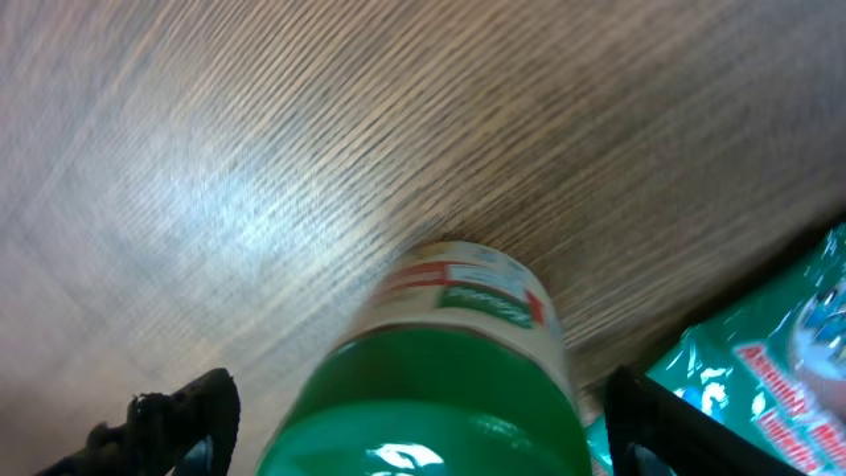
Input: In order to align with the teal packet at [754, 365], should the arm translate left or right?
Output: Hmm, right.
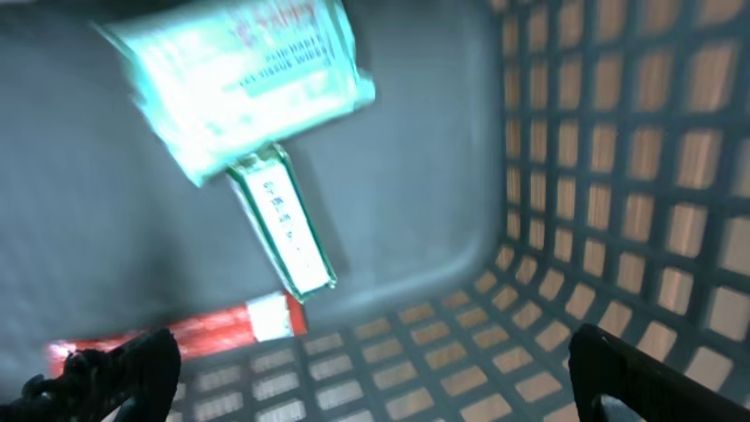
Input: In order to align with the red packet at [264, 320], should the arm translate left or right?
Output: Hmm, left.
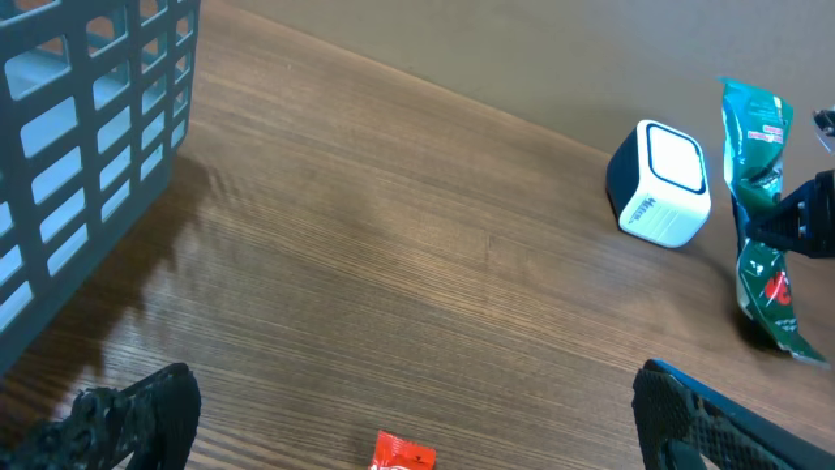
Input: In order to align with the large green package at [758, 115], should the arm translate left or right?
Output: Hmm, right.
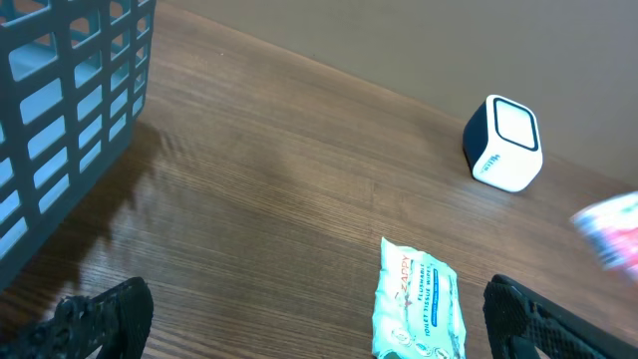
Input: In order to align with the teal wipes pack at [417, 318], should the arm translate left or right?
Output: Hmm, right.
